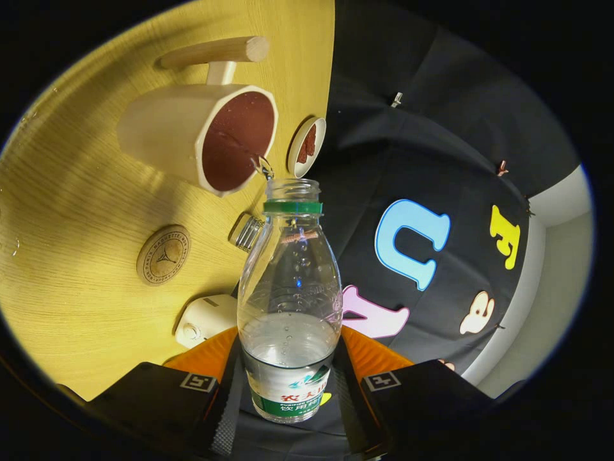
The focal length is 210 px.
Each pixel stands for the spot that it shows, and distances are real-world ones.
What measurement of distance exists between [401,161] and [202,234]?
801 mm

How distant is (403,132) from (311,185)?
0.955 metres

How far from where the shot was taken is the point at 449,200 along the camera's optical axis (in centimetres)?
72.8

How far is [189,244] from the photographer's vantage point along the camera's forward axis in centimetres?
27.9

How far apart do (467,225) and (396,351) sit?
0.647m

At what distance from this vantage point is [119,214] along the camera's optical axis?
0.480 feet

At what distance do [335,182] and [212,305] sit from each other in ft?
1.983

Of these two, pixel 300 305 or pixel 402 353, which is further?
pixel 402 353

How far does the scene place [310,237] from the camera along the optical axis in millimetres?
101

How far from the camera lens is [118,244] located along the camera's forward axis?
0.504ft

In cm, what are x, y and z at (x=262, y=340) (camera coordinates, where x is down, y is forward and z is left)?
(6.5, 9.2, 2.2)

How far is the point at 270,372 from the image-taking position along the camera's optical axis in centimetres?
8.9

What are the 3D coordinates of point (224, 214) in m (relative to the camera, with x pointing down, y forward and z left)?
(-0.033, 0.350, 0.144)

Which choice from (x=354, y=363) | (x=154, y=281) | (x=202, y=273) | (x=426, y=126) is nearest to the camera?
(x=354, y=363)

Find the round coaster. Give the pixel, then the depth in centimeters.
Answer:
[163, 253], 22.5 centimeters

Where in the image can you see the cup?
(202,134)

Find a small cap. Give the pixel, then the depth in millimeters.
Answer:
(247, 231), 400 millimeters

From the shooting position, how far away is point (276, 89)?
33.6 cm

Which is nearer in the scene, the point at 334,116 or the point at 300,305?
the point at 300,305

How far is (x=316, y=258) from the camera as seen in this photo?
0.327 feet
